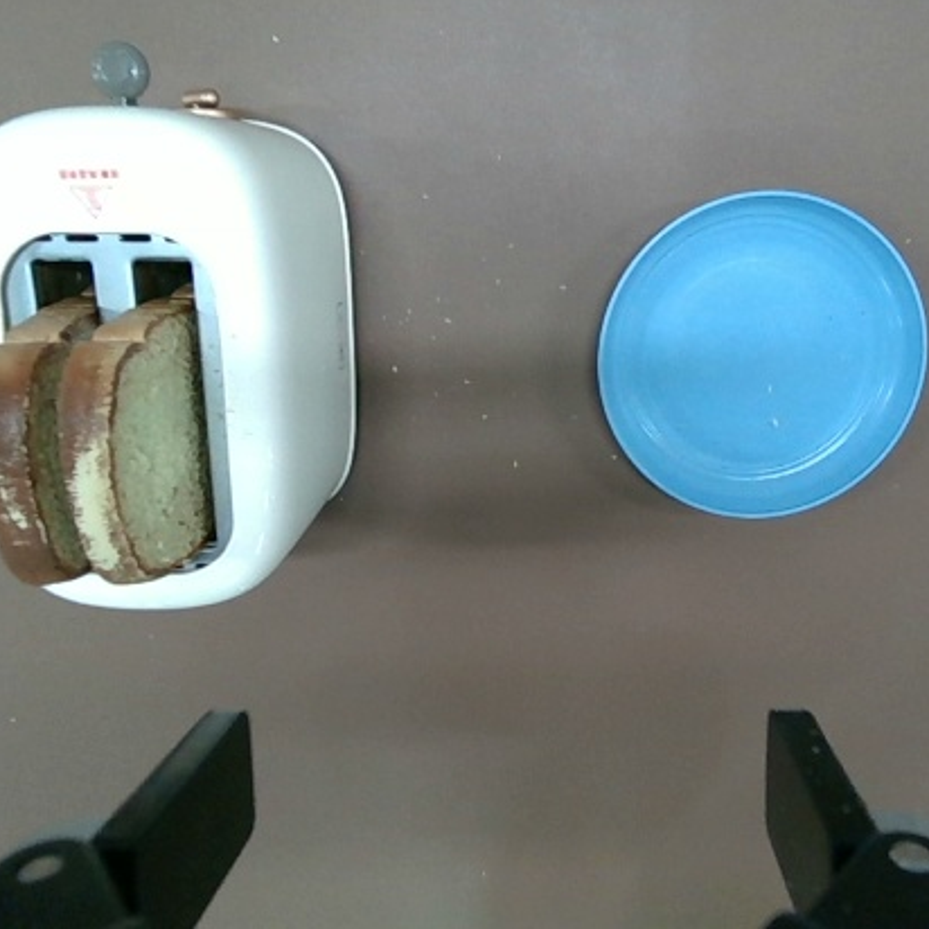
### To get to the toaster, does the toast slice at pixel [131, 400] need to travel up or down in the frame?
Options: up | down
up

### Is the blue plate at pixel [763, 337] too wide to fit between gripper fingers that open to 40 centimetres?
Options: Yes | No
No

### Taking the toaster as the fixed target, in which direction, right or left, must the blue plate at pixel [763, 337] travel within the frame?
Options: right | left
left

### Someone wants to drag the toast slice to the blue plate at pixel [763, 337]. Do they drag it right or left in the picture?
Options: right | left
right

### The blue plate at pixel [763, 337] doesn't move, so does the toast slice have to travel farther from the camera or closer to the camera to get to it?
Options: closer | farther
farther

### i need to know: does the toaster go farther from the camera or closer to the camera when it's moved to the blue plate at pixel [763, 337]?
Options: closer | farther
farther

